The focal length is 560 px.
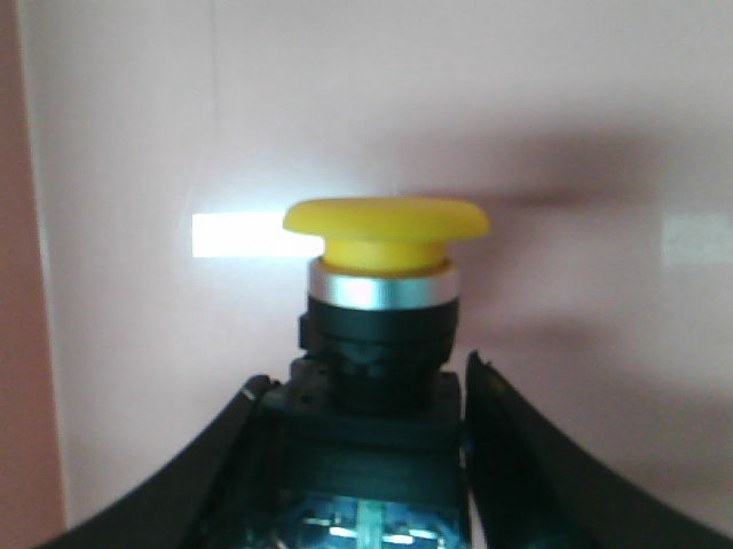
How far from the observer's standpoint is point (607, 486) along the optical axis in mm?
73

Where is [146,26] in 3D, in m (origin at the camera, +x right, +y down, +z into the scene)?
(-0.062, -0.067, 0.164)

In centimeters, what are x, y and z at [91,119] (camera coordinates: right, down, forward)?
(-8.1, -4.2, 16.9)

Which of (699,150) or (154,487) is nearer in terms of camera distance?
(154,487)

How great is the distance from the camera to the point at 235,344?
0.17 meters

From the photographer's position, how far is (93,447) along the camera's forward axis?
0.596 feet

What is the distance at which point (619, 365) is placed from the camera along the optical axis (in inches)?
6.34

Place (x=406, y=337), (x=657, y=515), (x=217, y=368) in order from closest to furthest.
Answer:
(x=657, y=515), (x=406, y=337), (x=217, y=368)

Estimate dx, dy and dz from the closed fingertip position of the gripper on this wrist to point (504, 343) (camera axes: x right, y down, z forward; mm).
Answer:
(38, -8, 47)

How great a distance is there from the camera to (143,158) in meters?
0.17

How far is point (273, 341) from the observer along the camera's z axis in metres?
0.17

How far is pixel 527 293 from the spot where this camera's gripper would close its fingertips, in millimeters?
67

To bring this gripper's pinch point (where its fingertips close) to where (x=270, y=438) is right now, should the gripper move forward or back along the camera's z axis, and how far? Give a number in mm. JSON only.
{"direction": "back", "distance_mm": 25}

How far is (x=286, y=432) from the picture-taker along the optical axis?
0.300 ft

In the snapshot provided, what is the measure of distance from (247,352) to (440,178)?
7.8 cm

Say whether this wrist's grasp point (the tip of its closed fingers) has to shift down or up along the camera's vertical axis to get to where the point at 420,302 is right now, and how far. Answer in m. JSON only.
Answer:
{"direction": "up", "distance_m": 0.025}

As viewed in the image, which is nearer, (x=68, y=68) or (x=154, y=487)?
(x=154, y=487)

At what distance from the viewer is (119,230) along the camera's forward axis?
6.76 inches

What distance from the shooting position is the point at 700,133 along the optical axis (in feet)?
0.50

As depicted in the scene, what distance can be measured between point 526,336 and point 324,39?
102mm

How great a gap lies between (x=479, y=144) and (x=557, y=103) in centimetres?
2.3

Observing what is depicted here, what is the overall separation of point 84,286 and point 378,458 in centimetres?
12.3

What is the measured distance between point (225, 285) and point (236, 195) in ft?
0.09

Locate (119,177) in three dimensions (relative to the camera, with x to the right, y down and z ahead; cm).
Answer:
(-7.3, -2.5, 17.0)

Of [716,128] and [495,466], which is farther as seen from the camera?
[716,128]

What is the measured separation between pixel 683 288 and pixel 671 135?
0.04 meters

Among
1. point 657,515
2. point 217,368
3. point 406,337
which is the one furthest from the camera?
point 217,368
